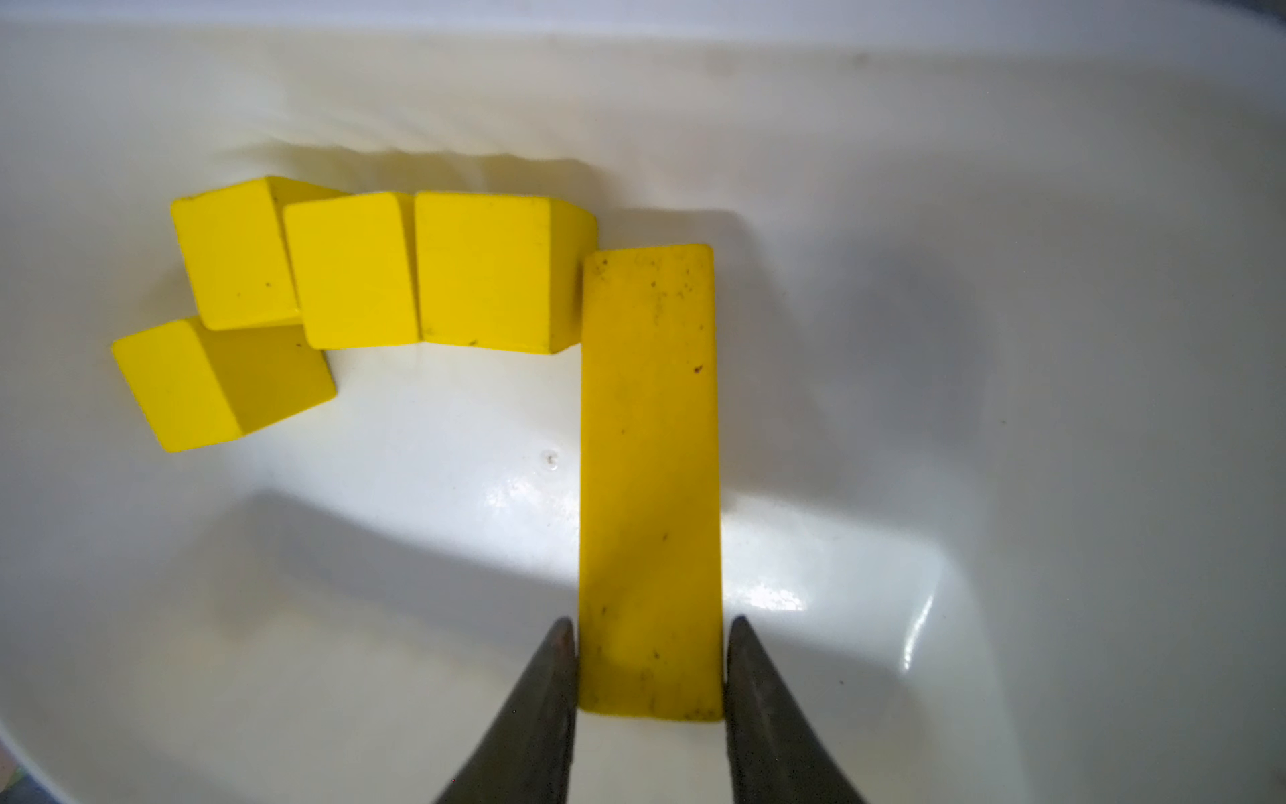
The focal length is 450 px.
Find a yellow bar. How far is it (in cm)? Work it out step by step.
Position in the image: (650, 389)
Edges: (581, 483), (719, 483)
Span in pixels = 719 - 581 = 138 px
Actual span: about 2.7 cm
Depth = focal length * actual span / span in pixels = 450 * 2.7 / 138 = 8.8 cm
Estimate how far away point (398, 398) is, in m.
0.139
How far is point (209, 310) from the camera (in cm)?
10.8
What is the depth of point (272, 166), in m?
0.123
